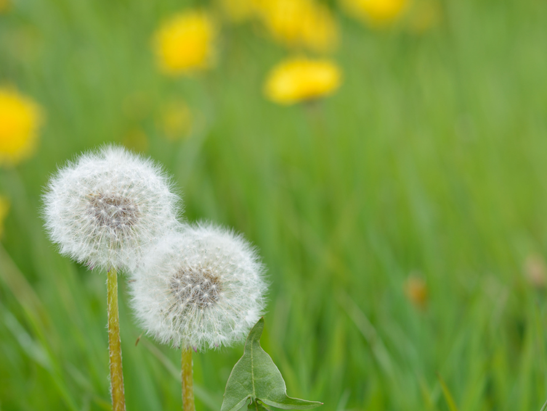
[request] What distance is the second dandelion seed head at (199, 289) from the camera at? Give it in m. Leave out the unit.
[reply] 0.244
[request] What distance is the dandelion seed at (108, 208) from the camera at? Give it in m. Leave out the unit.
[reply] 0.240
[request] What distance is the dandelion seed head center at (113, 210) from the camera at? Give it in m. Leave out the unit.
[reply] 0.241
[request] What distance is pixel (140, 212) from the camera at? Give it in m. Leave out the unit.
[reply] 0.243
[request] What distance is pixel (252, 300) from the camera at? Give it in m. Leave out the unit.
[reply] 0.255
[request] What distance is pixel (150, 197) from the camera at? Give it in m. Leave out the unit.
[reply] 0.246
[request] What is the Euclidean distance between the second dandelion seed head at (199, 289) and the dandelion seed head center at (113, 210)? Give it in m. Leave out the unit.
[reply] 0.033
